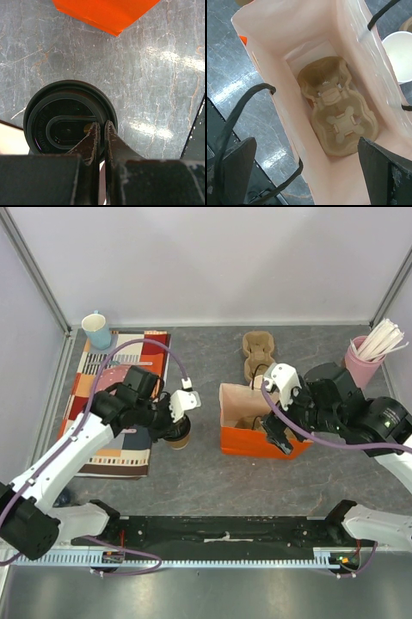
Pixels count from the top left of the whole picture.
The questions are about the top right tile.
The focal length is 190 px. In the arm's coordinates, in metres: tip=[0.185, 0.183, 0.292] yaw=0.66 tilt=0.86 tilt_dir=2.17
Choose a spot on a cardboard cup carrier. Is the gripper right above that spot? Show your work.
Cardboard cup carrier: at (336, 108)
Spot straight below the gripper: (303, 133)
Gap right in the image ≈ 0.066 m
Gap up in the image ≈ 0.033 m
Image right, in the arm's axes = (cos(yaw), sin(yaw)) = (cos(0.66), sin(0.66)) = (0.790, 0.613)
Image up, in the arm's axes = (-sin(yaw), cos(yaw)) = (-0.613, 0.790)
Move = gap right × image right + gap up × image up = 0.066 × (0.790, 0.613) + 0.033 × (-0.613, 0.790) = (0.032, 0.067) m
Target = tip + move = (0.185, 0.183) + (0.032, 0.067) = (0.217, 0.250) m
Length of the move = √(0.032² + 0.067²) = 0.074 m
Lined up (within 0.02 m)? 0.074 ≥ 0.02, so no
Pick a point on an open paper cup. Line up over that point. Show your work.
Open paper cup: at (405, 54)
Spot straight below the gripper: (303, 133)
Gap right in the image ≈ 0.205 m
Gap up in the image ≈ 0.137 m
Image right, in the arm's axes = (cos(yaw), sin(yaw)) = (cos(0.66), sin(0.66)) = (0.790, 0.613)
Image up, in the arm's axes = (-sin(yaw), cos(yaw)) = (-0.613, 0.790)
Move = gap right × image right + gap up × image up = 0.205 × (0.790, 0.613) + 0.137 × (-0.613, 0.790) = (0.078, 0.234) m
Target = tip + move = (0.185, 0.183) + (0.078, 0.234) = (0.263, 0.417) m
Length of the move = √(0.078² + 0.234²) = 0.247 m
Lined up already (within 0.02 m)? 0.247 ≥ 0.02, so no
